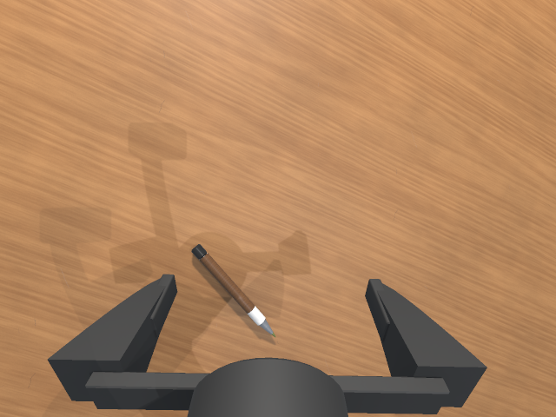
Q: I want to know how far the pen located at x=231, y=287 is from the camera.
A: about 23.4cm
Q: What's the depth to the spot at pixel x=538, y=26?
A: about 31.3cm
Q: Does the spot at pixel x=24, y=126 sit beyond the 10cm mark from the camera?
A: yes
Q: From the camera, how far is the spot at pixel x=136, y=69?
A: about 23.1cm
